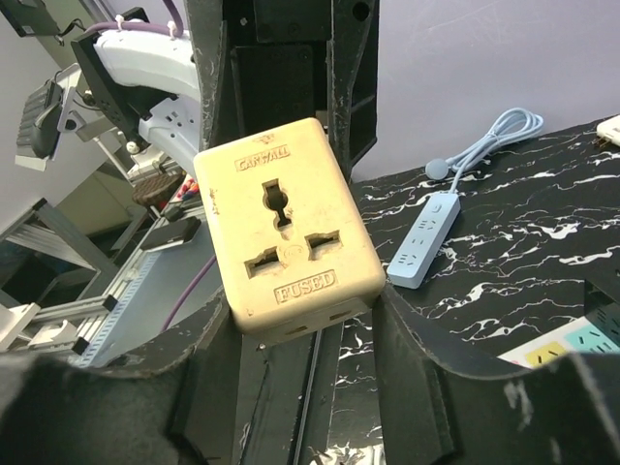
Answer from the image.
Tell which is farther away: the spot at 471,266 or the spot at 263,112.
=> the spot at 471,266
How far does the spot at 402,170 lie from the point of view of this shot? A rough figure will do.
=> 801 mm
Which one is less deep in the scene, the spot at 550,340 or the spot at 58,294?
=> the spot at 550,340
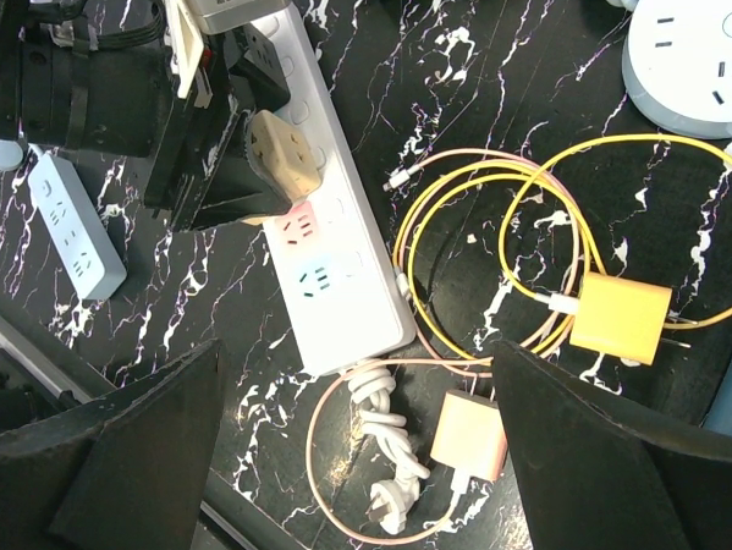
Tell which is farther away: the spot at 307,542 or the spot at 20,27.
=> the spot at 307,542
How far does the spot at 271,43 lie from the point of view of this shot? A rough figure will do.
=> 378 mm
Which one is less deep in the scene, the spot at 719,289 or the spot at 89,161?
=> the spot at 719,289
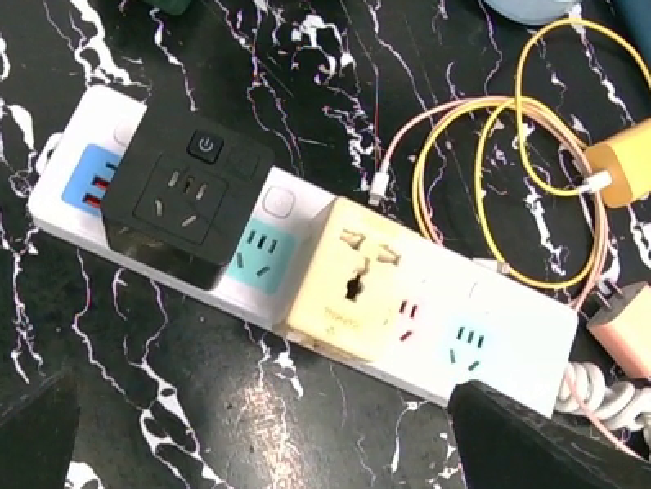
Tell which is farther away: the spot at 288,375 or the spot at 228,226.
=> the spot at 288,375
How far does the spot at 578,331 lie from the point of view of this shot? A rough figure will do.
=> 407 mm
Which one is less deep in the scene, the spot at 391,486 or the spot at 556,435?
=> the spot at 556,435
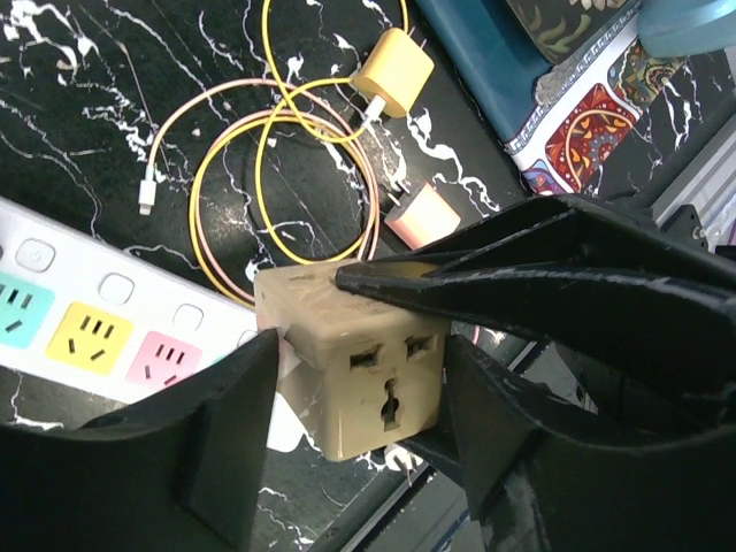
Tell which is farther away: the spot at 37,331 or the spot at 191,530.
=> the spot at 37,331
How far does the spot at 20,493 lie from the point of view of this shot? A rough figure will do.
=> 40 mm
Which one is less deep in the scene, the spot at 70,514 or the spot at 198,191?
=> the spot at 70,514
